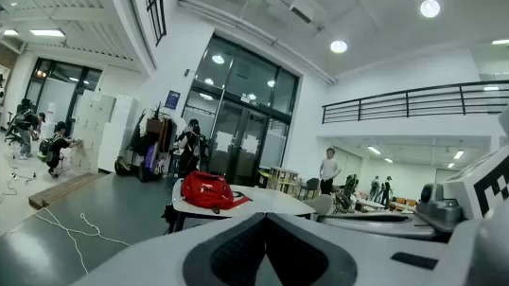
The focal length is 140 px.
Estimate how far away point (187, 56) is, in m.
3.135
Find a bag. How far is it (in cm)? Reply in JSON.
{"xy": [208, 190], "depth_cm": 90.3}
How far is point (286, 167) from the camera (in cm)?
468.0
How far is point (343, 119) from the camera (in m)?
4.647
